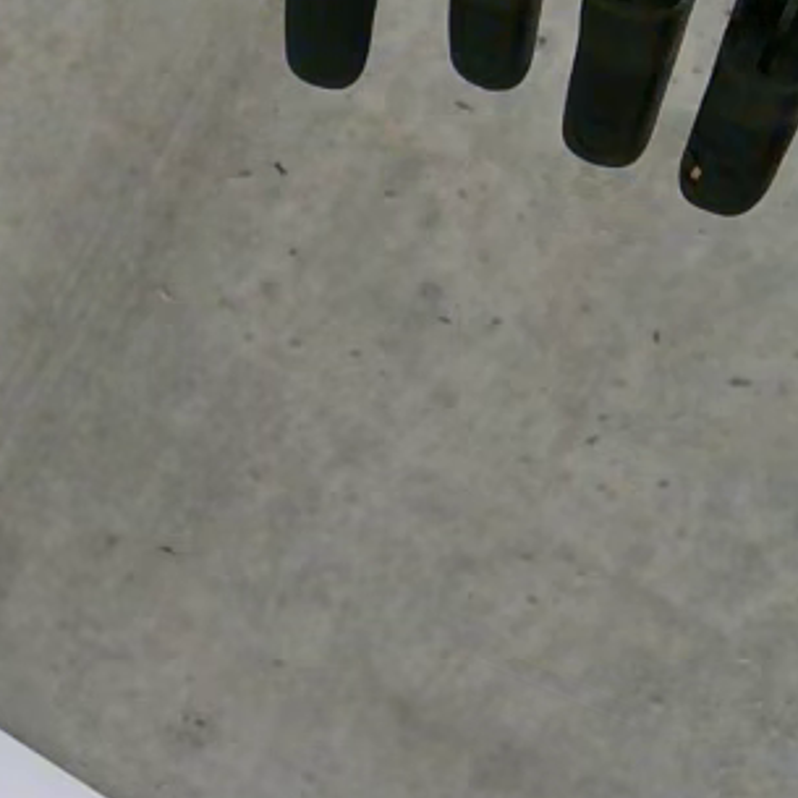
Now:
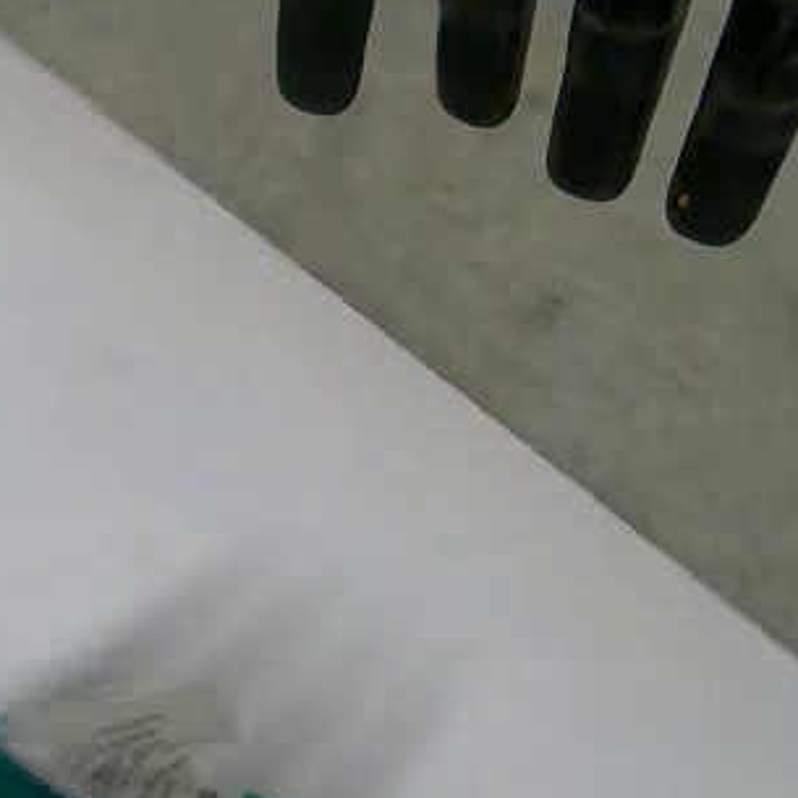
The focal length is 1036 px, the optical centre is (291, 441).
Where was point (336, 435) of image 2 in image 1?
out of view
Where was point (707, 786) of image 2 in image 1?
out of view
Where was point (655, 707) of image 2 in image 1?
out of view
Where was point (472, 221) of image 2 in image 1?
[122, 654]
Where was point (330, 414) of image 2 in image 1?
out of view
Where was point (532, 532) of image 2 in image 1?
out of view
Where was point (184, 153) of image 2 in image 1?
out of view
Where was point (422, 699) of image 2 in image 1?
out of view
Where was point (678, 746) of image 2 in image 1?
out of view
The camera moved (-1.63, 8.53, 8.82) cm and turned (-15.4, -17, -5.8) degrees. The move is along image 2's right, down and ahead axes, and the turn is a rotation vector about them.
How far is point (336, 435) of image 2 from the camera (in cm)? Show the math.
Match in image 1: out of view, so can't triangulate
Depth ≈ 53.9 cm
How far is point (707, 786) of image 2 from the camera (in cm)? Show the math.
Match in image 1: out of view, so can't triangulate
Depth ≈ 46.2 cm
